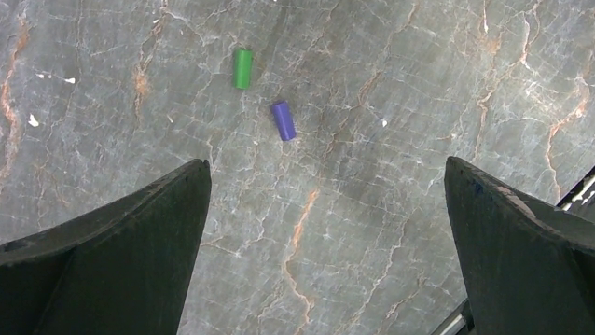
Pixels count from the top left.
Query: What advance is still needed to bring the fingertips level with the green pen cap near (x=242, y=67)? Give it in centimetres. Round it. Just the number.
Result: 15
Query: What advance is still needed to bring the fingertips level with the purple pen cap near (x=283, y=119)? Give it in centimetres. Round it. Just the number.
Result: 12
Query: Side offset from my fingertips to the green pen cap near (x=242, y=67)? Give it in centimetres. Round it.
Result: 7 to the left
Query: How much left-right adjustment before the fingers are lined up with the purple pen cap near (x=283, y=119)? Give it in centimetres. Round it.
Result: 4 to the left
